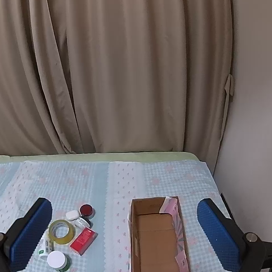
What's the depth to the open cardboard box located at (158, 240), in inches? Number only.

22.3

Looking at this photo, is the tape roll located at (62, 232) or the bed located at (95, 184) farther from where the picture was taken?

bed

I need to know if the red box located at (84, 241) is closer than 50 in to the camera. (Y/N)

Y.

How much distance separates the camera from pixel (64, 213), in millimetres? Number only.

676

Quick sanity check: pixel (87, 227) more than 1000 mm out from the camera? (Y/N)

N.

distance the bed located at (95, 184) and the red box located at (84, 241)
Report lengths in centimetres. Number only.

35.0

